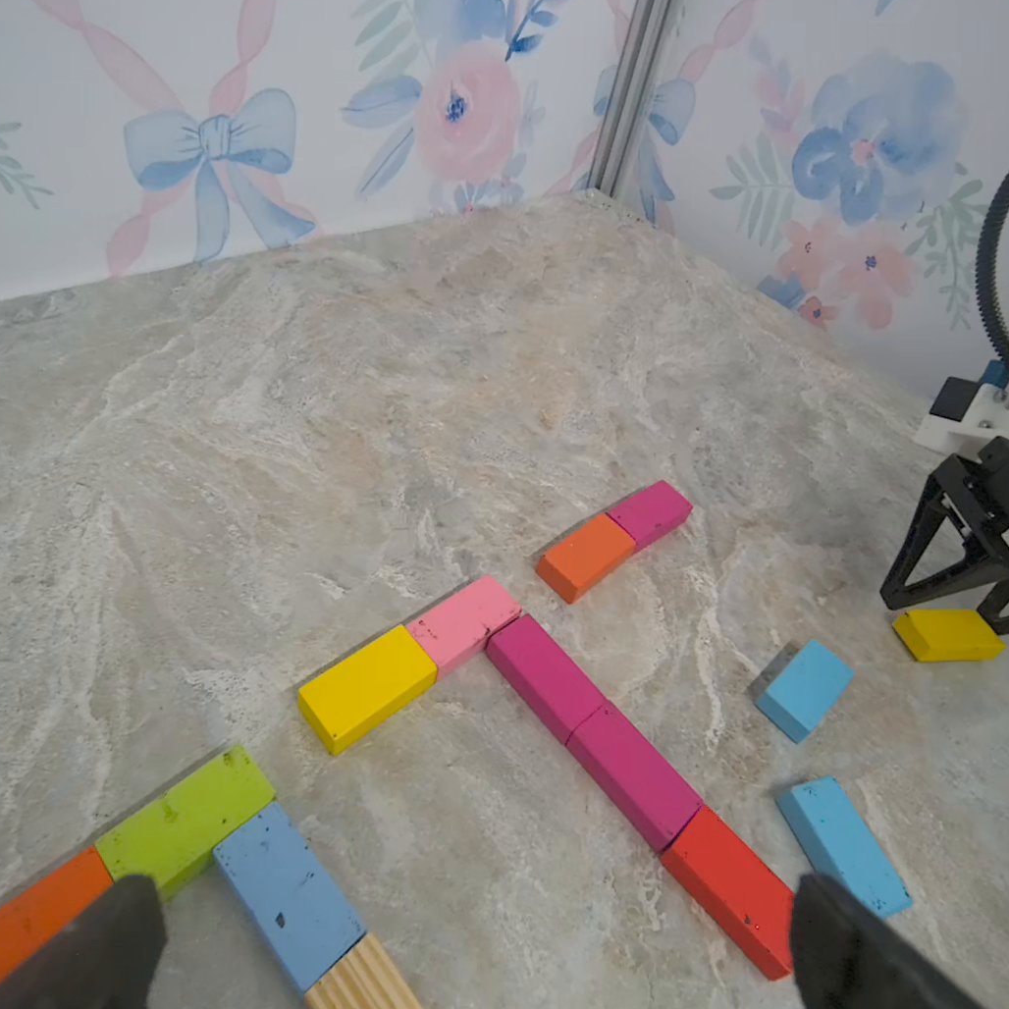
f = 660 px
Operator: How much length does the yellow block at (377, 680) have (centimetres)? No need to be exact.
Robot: 6 cm
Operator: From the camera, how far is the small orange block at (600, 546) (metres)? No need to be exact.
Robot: 0.40 m
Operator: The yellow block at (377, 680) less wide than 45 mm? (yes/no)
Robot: yes
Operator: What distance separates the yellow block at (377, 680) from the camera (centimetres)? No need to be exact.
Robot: 31 cm
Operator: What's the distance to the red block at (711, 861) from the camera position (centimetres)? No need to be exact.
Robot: 29 cm
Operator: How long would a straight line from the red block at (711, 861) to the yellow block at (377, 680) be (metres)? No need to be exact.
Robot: 0.16 m
